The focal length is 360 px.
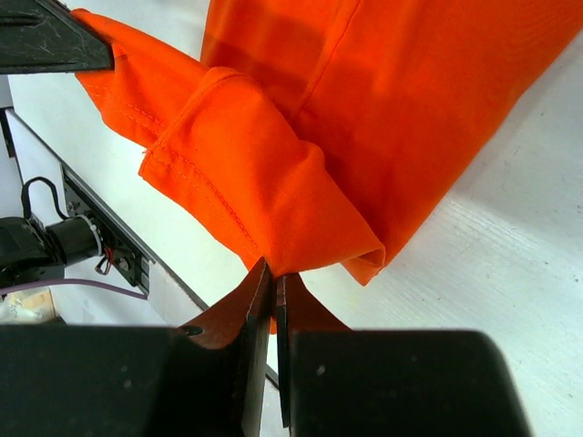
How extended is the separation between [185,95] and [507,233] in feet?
0.580

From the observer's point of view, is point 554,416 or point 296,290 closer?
point 296,290

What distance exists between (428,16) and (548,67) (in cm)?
5.5

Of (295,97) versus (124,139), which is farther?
(124,139)

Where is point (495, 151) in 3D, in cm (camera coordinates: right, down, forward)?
(9.8, -3.5, 17.0)

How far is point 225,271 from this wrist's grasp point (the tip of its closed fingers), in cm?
21.4

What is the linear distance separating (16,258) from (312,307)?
456 millimetres

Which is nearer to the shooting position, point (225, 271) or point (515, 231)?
point (515, 231)

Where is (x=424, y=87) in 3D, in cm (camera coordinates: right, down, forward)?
(6.4, -6.6, 17.2)

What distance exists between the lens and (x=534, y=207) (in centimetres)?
16.8

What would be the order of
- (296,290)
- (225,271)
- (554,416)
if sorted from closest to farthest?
(296,290), (554,416), (225,271)

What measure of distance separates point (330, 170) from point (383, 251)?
0.061 meters

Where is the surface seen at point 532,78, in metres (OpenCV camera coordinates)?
(0.102, -0.061, 0.149)

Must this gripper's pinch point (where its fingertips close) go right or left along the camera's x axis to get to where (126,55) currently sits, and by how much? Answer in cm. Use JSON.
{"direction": "left", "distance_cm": 8.1}

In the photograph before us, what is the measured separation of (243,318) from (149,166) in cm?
11.3

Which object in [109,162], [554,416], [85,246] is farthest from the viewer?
[85,246]

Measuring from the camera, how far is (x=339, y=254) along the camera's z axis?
14.7cm

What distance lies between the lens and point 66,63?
0.185 meters

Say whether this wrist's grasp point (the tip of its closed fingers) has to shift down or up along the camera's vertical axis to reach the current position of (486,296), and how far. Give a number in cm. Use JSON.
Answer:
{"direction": "down", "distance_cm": 2.4}

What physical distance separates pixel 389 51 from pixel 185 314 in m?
0.375

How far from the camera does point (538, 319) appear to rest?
0.184 meters

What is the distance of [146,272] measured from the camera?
18.75 inches

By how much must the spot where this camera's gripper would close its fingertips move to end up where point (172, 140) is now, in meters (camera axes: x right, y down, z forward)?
(-0.048, -0.055, 0.014)

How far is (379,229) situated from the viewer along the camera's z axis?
20.9cm

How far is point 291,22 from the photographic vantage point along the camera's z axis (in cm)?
20.9

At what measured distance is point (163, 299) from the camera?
46.8cm

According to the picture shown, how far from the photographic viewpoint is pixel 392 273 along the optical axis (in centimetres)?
23.2
